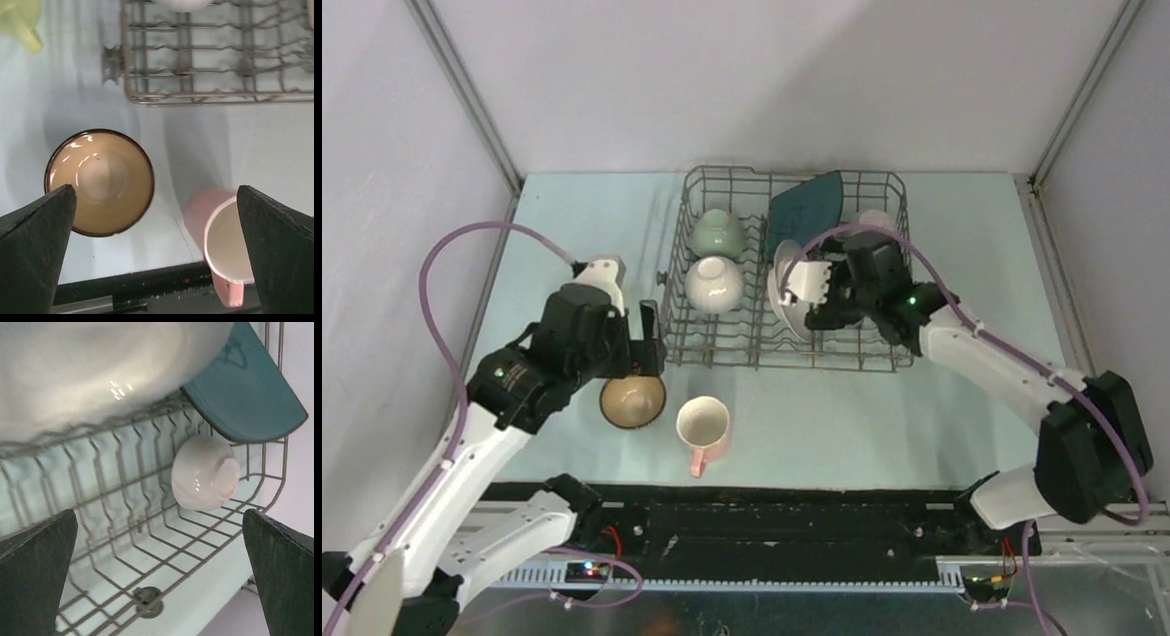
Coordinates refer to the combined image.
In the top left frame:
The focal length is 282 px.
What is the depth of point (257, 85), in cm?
37.4
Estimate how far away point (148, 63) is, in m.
0.350
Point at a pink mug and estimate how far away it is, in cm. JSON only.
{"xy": [219, 242], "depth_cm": 32.4}
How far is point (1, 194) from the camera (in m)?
0.329
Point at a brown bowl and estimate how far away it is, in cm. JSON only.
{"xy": [100, 182], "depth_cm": 34.2}
